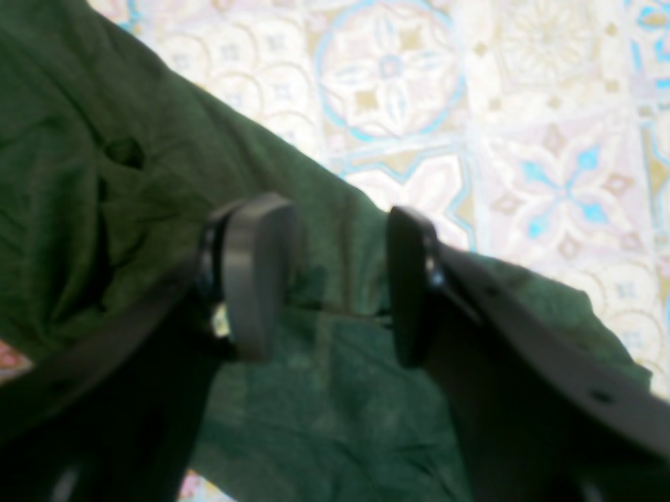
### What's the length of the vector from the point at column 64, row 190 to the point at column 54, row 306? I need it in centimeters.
5.8 cm

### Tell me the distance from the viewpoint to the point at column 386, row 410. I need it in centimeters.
18.8 cm

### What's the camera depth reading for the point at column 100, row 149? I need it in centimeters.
19.2 cm

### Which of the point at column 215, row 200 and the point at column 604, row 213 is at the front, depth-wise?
the point at column 215, row 200

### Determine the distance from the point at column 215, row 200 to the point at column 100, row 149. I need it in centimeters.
6.7 cm

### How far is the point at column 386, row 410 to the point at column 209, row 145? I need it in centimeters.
15.8 cm

